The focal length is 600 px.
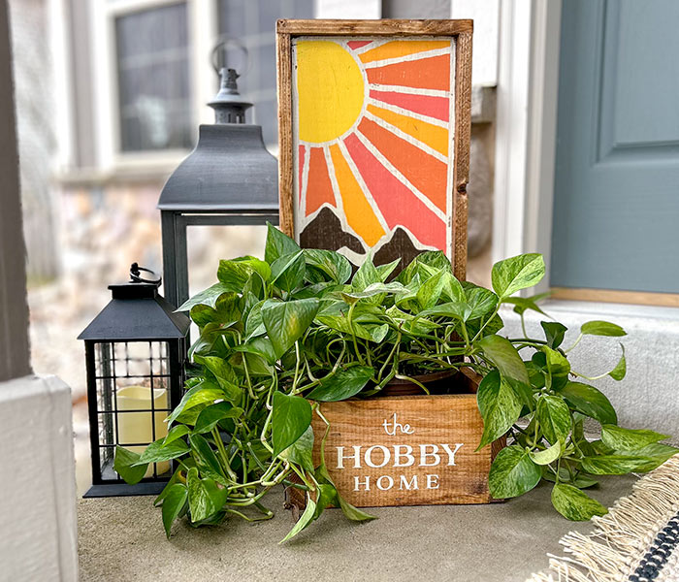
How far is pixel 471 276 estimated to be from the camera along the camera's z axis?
1.38 meters

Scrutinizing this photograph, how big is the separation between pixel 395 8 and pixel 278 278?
101 cm

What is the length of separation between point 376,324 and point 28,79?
14.9 ft

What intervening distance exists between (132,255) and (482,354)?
3.49 metres

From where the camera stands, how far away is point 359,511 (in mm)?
768

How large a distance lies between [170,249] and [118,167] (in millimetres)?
3379

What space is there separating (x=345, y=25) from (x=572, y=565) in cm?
87

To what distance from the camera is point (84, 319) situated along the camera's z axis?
13.0 ft

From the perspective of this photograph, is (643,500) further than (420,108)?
No

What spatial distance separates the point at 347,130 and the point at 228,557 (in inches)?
27.7

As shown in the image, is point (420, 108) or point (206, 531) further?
point (420, 108)

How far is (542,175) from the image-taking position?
4.24 ft

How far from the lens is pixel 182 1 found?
11.7ft

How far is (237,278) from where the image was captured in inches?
31.6

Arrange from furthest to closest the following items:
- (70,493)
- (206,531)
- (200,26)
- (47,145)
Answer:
(47,145)
(200,26)
(206,531)
(70,493)

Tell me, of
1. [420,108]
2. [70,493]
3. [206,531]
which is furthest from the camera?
[420,108]

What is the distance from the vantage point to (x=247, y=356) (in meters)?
0.77

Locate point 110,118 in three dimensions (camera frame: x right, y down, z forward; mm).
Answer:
(-1591, -1194, 4133)

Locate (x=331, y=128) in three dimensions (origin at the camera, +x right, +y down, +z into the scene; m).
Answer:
(-0.01, -0.28, 1.04)

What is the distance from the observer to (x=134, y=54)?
12.9 ft

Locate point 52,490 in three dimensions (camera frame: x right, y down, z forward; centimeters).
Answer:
(-28, 20, 59)

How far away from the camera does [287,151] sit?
1.00m
